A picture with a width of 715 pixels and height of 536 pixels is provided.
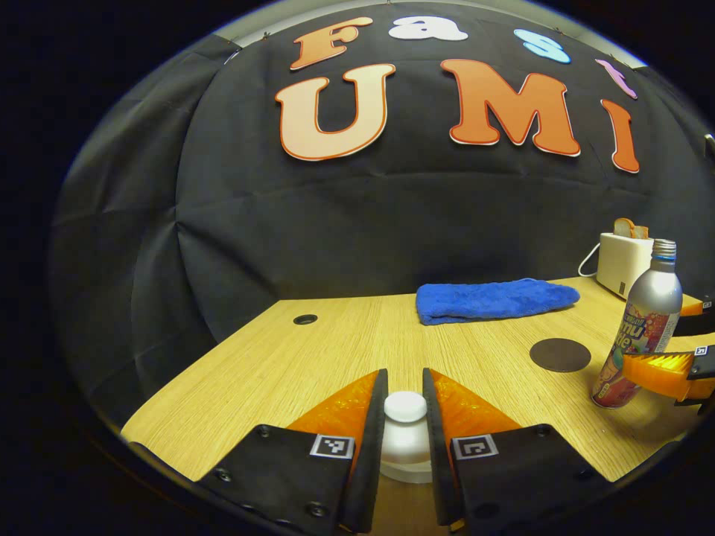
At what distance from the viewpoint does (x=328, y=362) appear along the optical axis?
350 mm

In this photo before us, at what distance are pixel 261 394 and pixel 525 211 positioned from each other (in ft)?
2.25

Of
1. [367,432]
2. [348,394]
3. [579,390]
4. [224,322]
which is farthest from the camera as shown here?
[224,322]

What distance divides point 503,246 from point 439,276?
0.19 meters

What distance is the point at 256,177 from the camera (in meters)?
0.56

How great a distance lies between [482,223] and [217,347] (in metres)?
0.68

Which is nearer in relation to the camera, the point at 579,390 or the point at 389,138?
the point at 579,390

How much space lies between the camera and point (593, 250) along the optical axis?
425 millimetres

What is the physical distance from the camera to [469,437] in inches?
2.28

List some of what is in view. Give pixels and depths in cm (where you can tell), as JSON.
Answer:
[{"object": "wooden table", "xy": [281, 372], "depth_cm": 32.5}, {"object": "bottle", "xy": [649, 313]}, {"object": "folded blue towel", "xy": [495, 299], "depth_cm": 42.7}, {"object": "dark round coaster", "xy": [559, 354], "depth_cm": 22.6}, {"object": "white teacup lid", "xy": [405, 408], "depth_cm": 9.7}]

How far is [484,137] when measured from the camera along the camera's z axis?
1.374 feet

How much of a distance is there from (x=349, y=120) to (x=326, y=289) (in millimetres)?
513

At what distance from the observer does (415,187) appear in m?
0.52

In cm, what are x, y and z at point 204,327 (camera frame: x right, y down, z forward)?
(-50.8, 20.9, 63.7)

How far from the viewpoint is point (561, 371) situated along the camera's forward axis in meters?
0.19

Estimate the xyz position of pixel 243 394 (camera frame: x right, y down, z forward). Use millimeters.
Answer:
(-171, 196, 263)

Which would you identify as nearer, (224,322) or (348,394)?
(348,394)

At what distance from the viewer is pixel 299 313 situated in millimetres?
577
